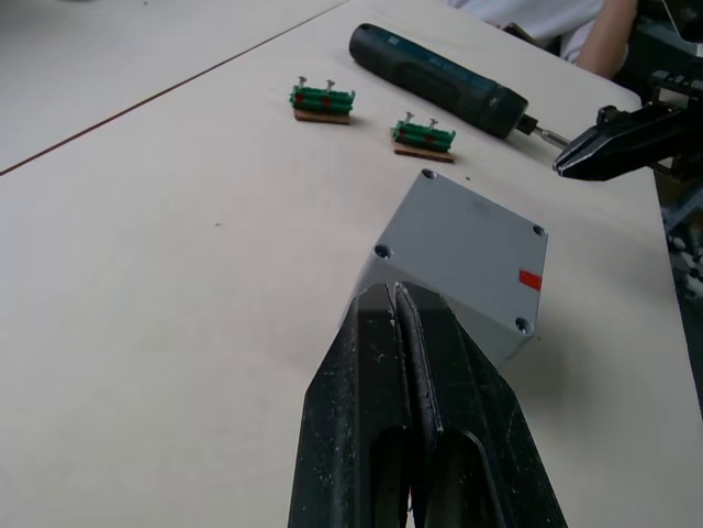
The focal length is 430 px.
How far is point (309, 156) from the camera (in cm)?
29.5
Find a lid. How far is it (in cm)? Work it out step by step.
Position in the image: (461, 246)
Edge pixels: (397, 212), (540, 287)
Size in pixels = sqrt((540 - 397)^2 + (287 - 212)^2) = 161 px
Real size: about 7.0 cm
Depth = focal length * real size / size in pixels = 430 * 7.0 / 161 = 18.7 cm
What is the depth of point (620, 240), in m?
0.339
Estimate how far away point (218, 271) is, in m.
0.211
